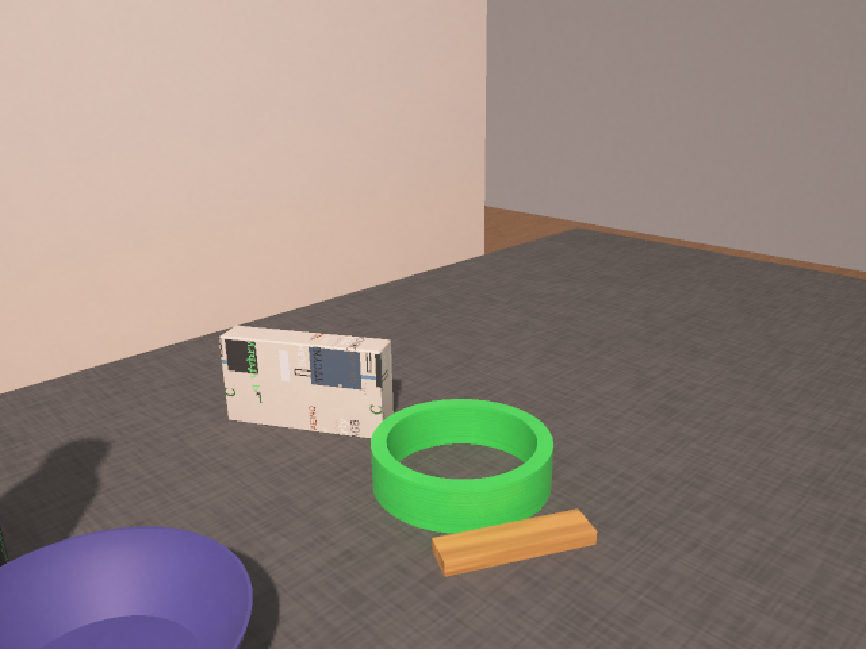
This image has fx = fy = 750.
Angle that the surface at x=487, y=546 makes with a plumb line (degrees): 89
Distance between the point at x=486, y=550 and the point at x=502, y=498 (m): 0.03
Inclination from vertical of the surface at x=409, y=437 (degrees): 0
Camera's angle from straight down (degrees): 70
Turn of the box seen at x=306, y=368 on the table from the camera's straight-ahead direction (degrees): 74
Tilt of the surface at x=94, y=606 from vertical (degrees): 41
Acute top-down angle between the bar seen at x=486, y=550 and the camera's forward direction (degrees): 73
